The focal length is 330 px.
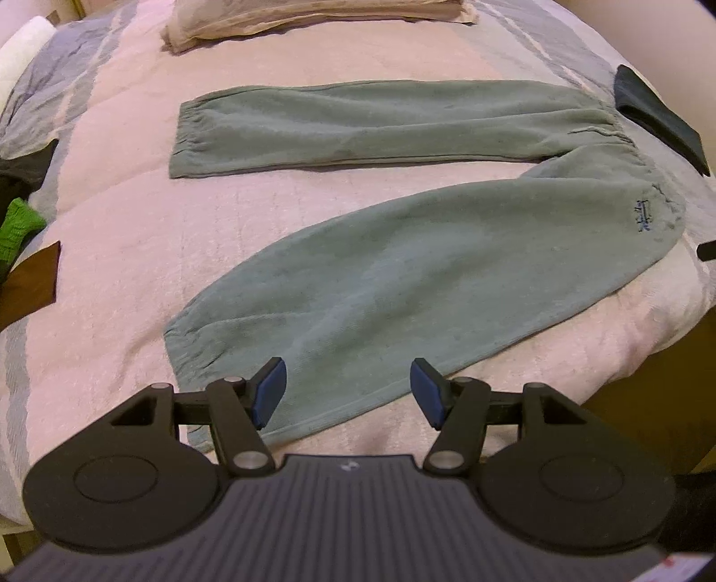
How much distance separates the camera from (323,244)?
0.33 meters

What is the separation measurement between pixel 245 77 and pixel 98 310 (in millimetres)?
447

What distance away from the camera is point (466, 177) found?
0.39 m

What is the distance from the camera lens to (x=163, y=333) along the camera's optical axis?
29.9cm

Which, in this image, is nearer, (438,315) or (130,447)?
(130,447)

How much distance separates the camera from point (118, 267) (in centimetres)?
33.1

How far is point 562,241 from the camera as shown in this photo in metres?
0.35

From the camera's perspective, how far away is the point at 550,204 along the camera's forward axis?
357mm

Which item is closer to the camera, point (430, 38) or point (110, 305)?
point (110, 305)

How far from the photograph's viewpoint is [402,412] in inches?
11.22

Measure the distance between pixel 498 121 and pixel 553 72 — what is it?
1.316ft

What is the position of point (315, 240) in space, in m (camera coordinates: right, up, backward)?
(-0.042, 0.055, -0.333)

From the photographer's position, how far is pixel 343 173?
39.0 centimetres

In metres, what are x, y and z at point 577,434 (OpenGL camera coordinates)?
(0.053, -0.034, -0.062)

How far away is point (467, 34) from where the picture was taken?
56.8 cm

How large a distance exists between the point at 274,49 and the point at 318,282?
0.52m

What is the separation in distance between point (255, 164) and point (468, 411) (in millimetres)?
395

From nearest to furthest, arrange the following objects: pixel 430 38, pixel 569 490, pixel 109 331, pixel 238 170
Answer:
pixel 569 490 → pixel 109 331 → pixel 238 170 → pixel 430 38

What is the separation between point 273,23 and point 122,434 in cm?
77.1

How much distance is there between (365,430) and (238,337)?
14.5cm

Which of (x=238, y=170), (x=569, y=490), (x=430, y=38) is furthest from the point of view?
(x=430, y=38)

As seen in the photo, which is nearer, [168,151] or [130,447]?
[130,447]

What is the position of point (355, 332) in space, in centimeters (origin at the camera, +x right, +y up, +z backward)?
(-0.1, -3.5, -30.4)
